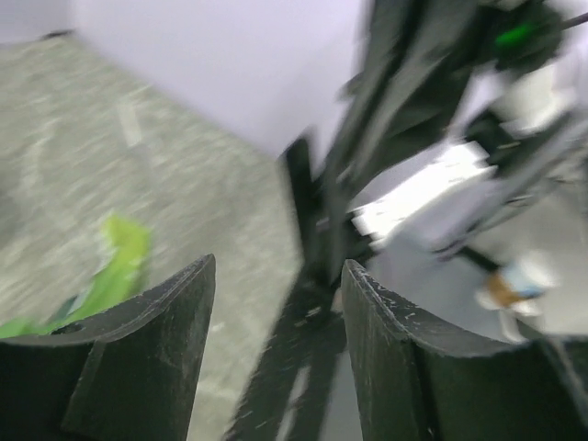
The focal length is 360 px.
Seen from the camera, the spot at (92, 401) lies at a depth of 6 centimetres.
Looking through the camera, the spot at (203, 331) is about 13 centimetres away.
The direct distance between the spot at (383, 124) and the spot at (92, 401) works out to 17 centimetres.
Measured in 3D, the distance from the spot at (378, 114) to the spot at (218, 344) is 41 centimetres.
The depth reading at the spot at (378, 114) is 18 centimetres.
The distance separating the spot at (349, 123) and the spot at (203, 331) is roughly 12 centimetres.
